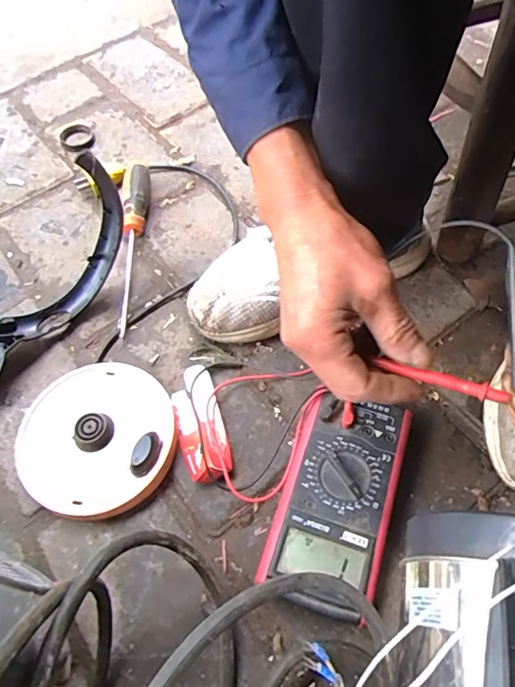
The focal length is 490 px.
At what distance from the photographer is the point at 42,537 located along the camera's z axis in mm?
434

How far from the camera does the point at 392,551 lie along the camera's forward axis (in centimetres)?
41.0

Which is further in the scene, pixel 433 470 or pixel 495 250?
pixel 495 250

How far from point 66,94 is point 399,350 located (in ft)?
2.346

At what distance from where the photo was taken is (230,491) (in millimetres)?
431

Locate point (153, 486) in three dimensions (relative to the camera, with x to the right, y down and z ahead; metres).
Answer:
(-0.092, 0.127, 0.438)

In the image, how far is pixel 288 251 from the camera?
12.02 inches

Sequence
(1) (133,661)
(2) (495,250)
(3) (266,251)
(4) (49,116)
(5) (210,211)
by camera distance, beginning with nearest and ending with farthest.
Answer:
(1) (133,661) → (3) (266,251) → (2) (495,250) → (5) (210,211) → (4) (49,116)

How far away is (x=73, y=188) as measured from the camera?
66.2 cm

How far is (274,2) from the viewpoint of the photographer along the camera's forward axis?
302mm

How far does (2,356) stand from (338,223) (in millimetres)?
373

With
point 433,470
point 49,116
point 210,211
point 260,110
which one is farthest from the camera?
point 49,116

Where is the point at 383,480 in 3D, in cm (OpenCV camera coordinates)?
(10.5, 11.4, 41.0)

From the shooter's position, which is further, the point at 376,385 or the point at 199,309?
the point at 199,309

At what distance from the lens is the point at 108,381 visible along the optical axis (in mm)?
495

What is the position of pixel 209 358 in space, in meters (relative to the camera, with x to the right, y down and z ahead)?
(-0.049, 0.016, 0.509)

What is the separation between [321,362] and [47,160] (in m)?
0.579

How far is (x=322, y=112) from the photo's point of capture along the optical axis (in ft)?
0.937

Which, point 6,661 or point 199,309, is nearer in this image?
point 6,661

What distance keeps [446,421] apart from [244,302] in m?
0.224

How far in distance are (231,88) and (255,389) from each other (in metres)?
0.275

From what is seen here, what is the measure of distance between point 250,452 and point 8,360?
0.263 meters

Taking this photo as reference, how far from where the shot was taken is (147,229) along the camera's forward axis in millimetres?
610
